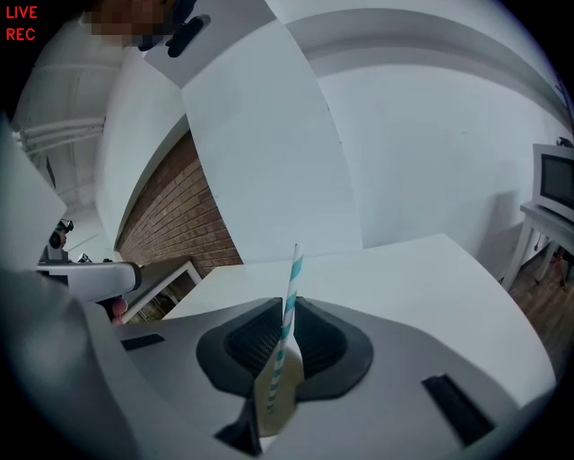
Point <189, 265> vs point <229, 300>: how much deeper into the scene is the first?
approximately 54.9 centimeters

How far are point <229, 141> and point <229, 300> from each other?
approximately 43.7 centimeters

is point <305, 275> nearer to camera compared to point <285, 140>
no

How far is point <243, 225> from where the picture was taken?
approximately 41.7 centimeters

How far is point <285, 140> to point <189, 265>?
approximately 105.8 centimeters

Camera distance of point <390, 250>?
approximately 29.2 centimeters

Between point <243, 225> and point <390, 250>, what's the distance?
approximately 42.4 centimeters

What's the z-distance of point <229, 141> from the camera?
approximately 32.2 centimeters

